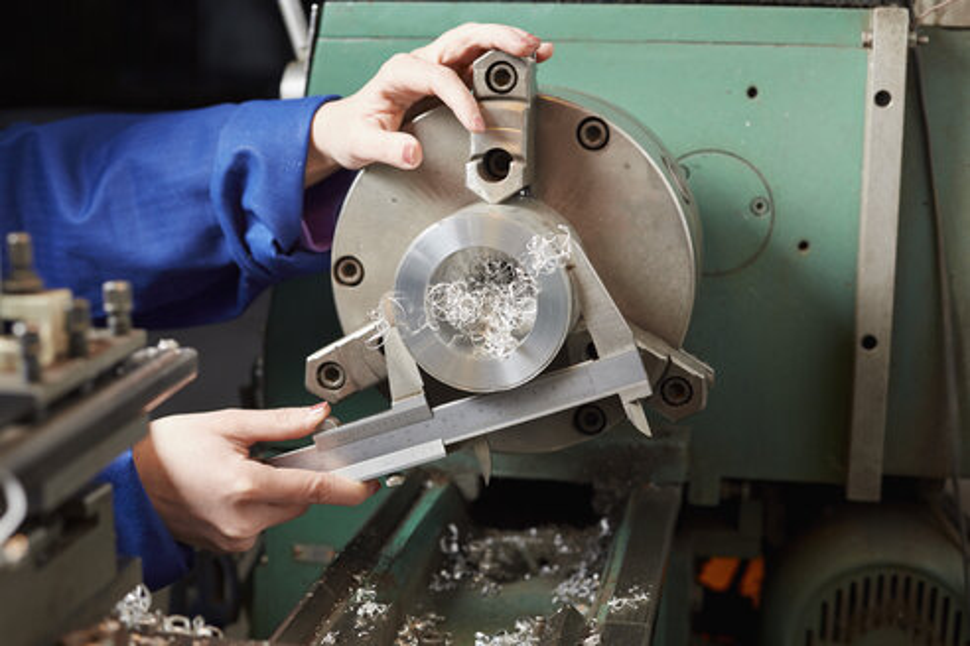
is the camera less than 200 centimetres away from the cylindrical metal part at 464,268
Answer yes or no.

Yes

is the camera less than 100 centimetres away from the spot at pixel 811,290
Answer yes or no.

No

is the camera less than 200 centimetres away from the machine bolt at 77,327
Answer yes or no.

Yes

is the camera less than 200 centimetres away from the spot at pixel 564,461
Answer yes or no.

Yes

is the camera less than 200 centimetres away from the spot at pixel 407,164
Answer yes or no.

Yes

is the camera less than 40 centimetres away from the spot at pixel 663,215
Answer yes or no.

No

